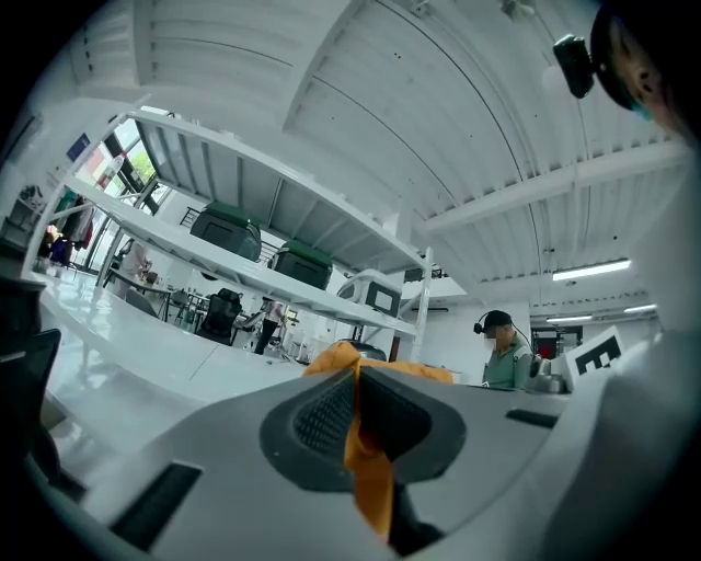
Compute the depth difference, pixel <412, 318> minus pixel <347, 347>. Give it in cm. Answer in a sentence.
Answer:
The depth of pixel <412, 318> minus the depth of pixel <347, 347> comes out to 438.9 centimetres.
Range to pixel <387, 267> in cm? Answer in a sentence.
Answer:
Measured from the camera, pixel <387, 267> is 122.4 centimetres away.
Need depth of pixel <228, 363> from the camera. Give it in cm. Answer in a sentence.
Answer:
The image puts pixel <228, 363> at a depth of 60.0 centimetres.
what depth is pixel <357, 363> at
Give it in cm. Answer in a sentence.
Answer:
The camera sees pixel <357, 363> at a depth of 10.8 centimetres.
Which object has the greater depth, pixel <427, 145> or pixel <411, 388>? Answer in a sentence.
Answer:
From the camera's viewpoint, the farther of pixel <427, 145> and pixel <411, 388> is pixel <427, 145>.
Pixel <411, 388> to pixel <427, 145>, how far in cm? Answer in a sentence.
Answer:
The segment joining pixel <411, 388> and pixel <427, 145> has a length of 170.0 centimetres.
